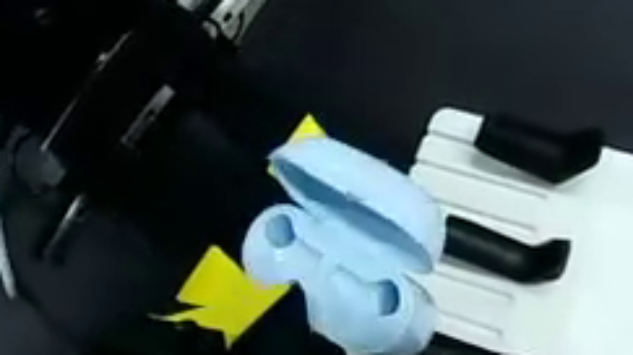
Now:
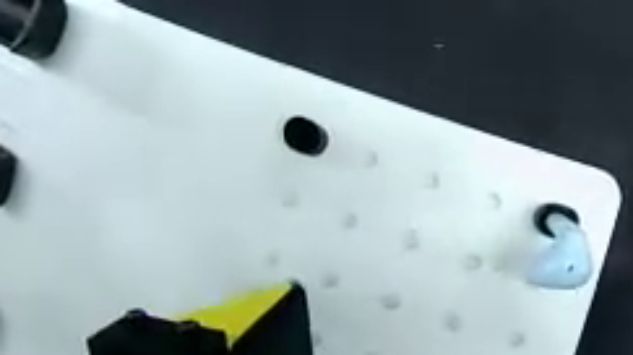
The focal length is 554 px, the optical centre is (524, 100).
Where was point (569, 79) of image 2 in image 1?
out of view
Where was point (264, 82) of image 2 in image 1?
out of view
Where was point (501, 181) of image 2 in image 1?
out of view
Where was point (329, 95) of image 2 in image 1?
out of view
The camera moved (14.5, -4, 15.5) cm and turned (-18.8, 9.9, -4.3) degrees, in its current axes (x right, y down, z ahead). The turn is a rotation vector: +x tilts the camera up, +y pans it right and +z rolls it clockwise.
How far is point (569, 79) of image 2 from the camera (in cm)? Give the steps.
In image 1: out of view, so can't triangulate
Depth ~ 18.8 cm
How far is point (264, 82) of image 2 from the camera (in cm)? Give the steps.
In image 1: out of view, so can't triangulate
Depth ~ 16.5 cm
